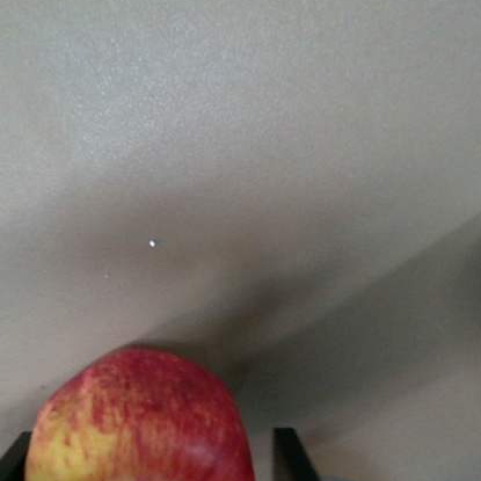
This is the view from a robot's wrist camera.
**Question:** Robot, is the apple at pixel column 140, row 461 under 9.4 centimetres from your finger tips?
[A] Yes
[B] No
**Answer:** [A]

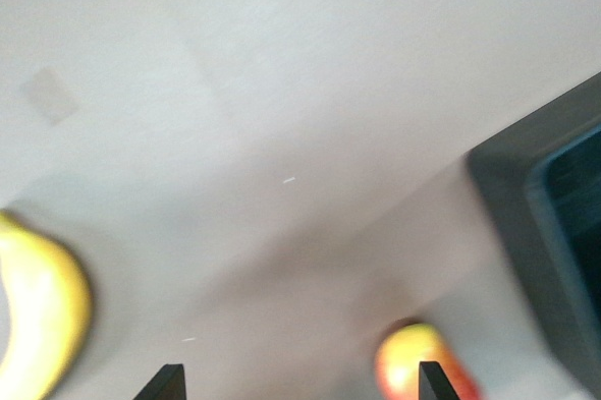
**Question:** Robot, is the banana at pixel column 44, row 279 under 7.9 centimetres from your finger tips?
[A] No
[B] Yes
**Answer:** [A]

